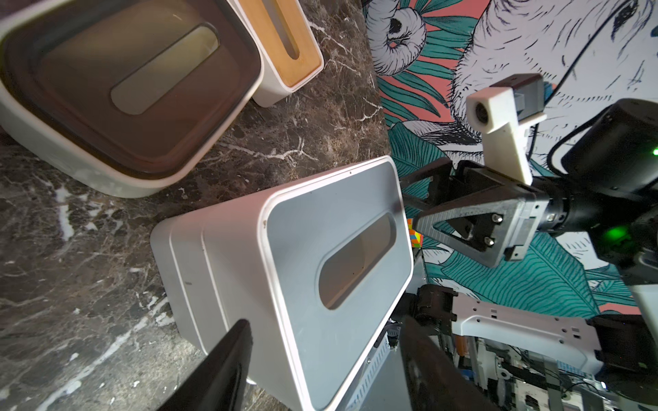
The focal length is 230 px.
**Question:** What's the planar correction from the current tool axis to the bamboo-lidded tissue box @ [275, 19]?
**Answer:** left: 6.3 centimeters / up: 14.9 centimeters

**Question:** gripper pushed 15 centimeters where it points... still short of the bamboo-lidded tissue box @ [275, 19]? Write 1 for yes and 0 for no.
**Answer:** 1

